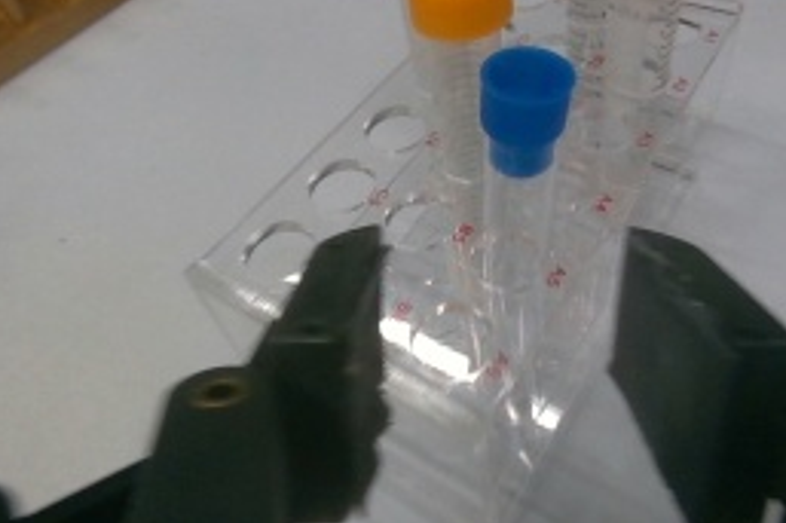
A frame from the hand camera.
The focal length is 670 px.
I'm about to grab the blue cap @ (530, 74). How wide is it (centimetres)? Digits only.
1.4
What's the biggest dimension of the blue cap @ (530, 74) (centimetres)? Digits only.
2.3
